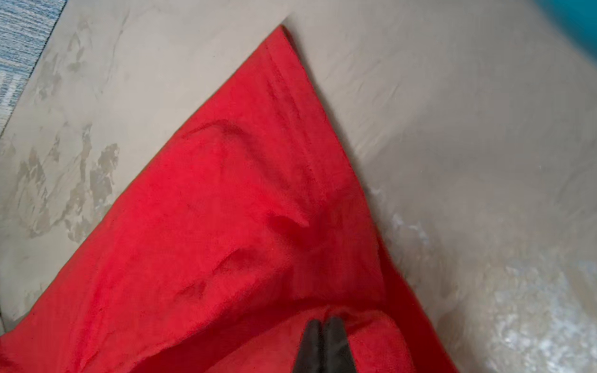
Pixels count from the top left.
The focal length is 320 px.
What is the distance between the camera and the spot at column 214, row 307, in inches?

Around 7.9 in.

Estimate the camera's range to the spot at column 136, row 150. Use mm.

269 mm, roughly.

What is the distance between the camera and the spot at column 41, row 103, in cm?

38.9 cm from the camera.

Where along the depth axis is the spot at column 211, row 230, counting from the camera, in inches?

Roughly 8.2 in.

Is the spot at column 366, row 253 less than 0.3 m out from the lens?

Yes.

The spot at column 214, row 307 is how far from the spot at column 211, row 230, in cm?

Around 4.3 cm, point to point.

